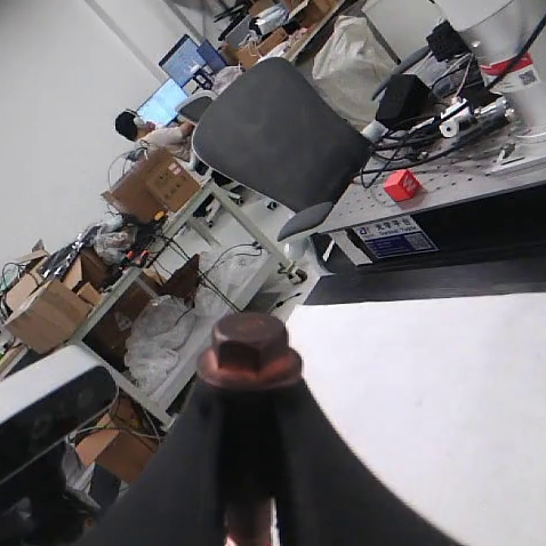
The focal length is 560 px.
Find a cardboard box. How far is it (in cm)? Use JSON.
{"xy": [53, 312], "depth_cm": 239.5}
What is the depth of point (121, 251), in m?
2.71
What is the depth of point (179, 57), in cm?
434.0
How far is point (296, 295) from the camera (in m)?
2.99
